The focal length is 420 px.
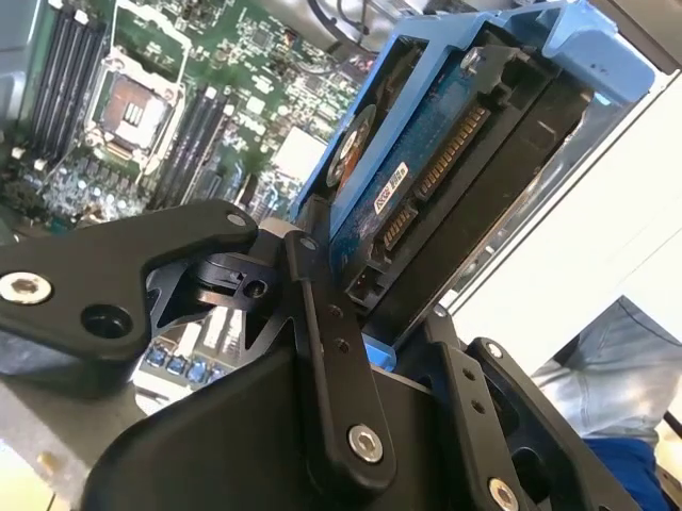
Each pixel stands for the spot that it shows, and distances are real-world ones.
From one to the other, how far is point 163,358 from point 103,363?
36.7 centimetres

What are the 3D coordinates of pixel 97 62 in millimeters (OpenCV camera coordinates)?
(-220, -174, 381)

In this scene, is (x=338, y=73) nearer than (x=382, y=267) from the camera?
No

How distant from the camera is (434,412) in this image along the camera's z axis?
9.0 centimetres

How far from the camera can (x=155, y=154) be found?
42.4cm

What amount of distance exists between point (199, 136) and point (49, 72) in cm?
14.3

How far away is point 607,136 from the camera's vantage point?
277 mm

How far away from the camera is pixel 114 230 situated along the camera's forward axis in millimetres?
85

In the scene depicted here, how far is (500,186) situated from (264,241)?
0.205ft

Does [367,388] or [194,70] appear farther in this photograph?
[194,70]

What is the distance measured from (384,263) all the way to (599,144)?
0.25 m

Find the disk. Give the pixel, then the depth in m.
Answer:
(448, 171), 0.102 m

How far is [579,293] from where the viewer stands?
0.56 m

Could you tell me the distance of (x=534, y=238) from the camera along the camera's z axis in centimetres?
31.3

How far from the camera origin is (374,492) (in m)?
0.06

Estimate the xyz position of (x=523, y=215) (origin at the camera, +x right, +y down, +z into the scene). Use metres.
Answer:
(0.138, -0.028, 0.315)

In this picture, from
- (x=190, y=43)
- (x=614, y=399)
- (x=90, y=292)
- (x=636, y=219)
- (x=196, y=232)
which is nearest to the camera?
(x=90, y=292)

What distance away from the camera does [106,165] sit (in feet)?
1.41
